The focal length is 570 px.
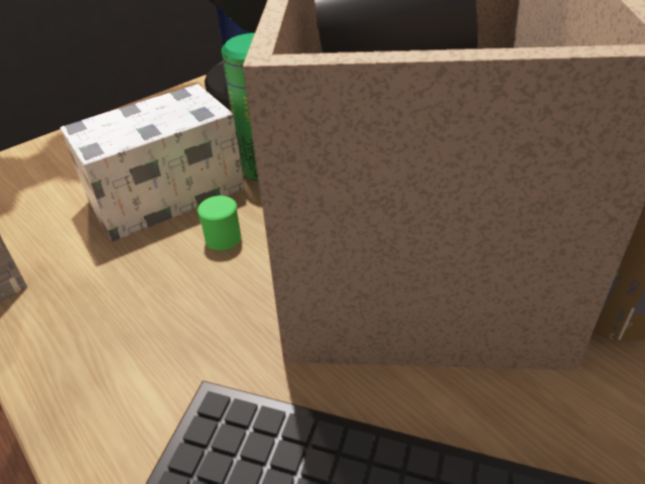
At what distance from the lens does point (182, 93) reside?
0.55 metres

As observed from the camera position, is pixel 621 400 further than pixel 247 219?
No

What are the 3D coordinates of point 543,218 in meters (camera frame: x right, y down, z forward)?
(0.118, -0.013, 0.311)

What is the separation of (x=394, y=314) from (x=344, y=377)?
6.3 centimetres

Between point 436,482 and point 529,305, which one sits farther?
point 529,305

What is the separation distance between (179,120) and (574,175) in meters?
0.34

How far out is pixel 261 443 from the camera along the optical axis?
1.119ft

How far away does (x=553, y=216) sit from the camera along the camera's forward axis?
1.017 feet

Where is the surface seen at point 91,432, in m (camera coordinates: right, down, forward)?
(-0.151, 0.124, 0.369)

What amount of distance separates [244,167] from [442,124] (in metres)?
0.33

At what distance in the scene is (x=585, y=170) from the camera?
0.953ft

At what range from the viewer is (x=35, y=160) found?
629 millimetres

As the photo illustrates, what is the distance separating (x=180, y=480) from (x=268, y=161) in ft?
0.62

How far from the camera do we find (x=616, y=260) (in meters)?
0.33

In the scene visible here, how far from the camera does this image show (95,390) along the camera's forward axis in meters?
0.39

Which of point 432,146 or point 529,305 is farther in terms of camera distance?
point 529,305

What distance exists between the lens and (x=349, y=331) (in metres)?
0.38

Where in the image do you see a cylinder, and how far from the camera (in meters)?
(220,223), 0.480 meters
